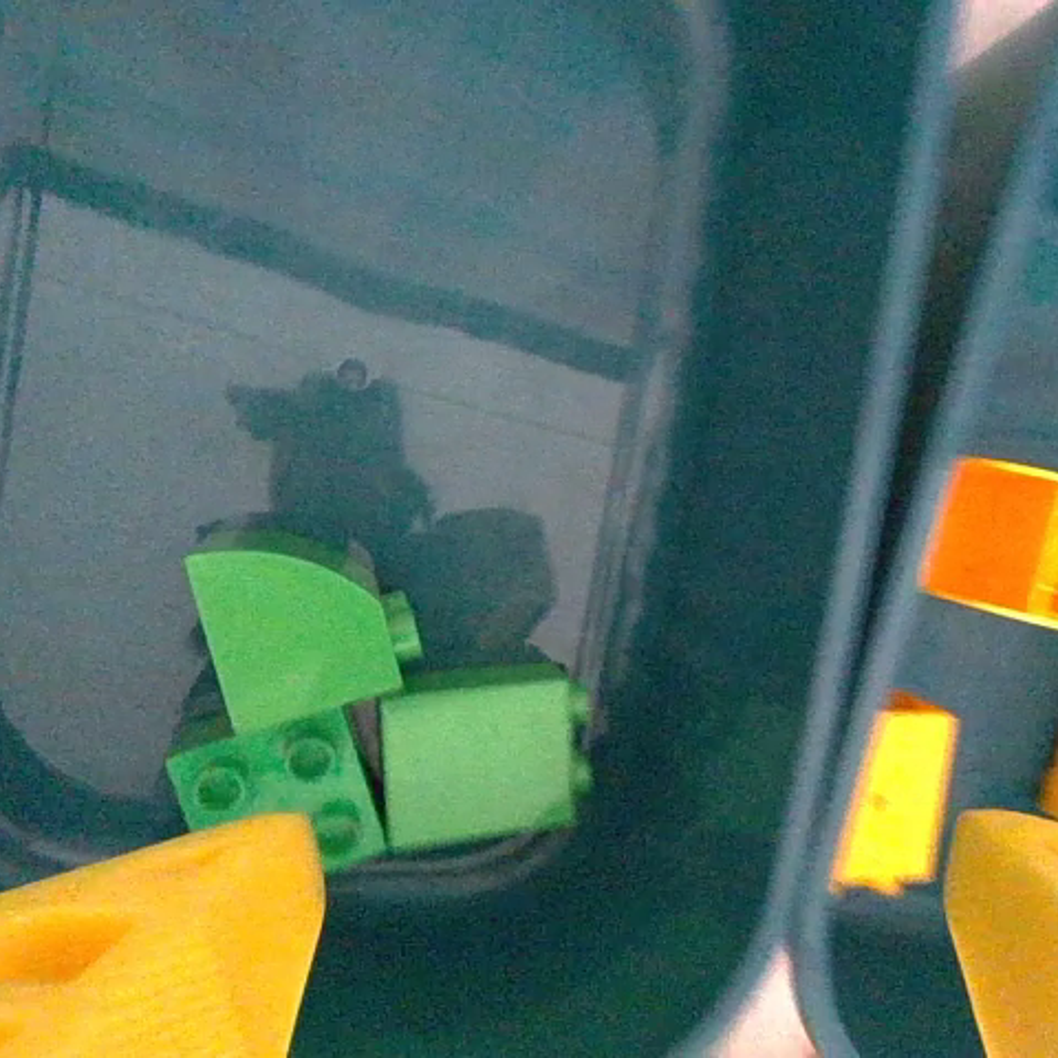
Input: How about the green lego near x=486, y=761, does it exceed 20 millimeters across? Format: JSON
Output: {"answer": true}
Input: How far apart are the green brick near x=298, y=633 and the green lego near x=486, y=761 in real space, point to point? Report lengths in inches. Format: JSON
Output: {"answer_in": 2.0}
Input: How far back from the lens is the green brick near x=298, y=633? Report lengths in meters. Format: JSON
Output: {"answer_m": 0.146}
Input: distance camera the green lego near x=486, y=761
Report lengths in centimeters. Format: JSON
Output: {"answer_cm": 17.5}
